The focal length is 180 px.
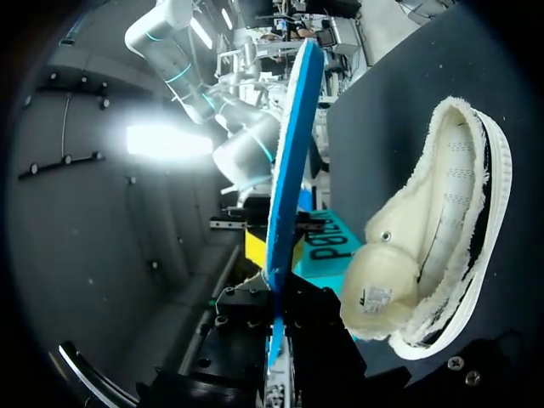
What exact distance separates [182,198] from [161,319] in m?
2.454

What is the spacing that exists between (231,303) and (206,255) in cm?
451.5

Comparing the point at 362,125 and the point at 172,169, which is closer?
the point at 362,125

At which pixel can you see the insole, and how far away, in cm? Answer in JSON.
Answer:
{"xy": [293, 153], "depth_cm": 6.4}

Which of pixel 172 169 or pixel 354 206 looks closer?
pixel 354 206

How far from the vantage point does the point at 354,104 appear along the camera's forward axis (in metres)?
0.335

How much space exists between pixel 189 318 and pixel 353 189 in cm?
318.0

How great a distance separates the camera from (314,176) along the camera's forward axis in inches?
48.80

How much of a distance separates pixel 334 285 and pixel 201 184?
4527 millimetres

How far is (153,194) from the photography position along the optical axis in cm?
252.0

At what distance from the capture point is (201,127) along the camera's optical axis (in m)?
3.640

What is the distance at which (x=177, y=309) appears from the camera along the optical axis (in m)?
2.379

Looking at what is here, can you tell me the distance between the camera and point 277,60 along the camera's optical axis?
2.535 metres

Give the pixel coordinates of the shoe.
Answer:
(442, 230)

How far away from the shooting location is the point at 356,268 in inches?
5.33

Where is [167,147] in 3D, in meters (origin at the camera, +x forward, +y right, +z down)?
(1.859, -1.391, -0.782)

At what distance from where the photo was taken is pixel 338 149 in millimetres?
515

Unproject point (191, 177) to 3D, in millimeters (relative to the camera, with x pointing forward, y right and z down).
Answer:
(3784, -1985, -747)

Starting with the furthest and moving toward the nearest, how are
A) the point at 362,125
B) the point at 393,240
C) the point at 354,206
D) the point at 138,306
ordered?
the point at 138,306, the point at 354,206, the point at 362,125, the point at 393,240
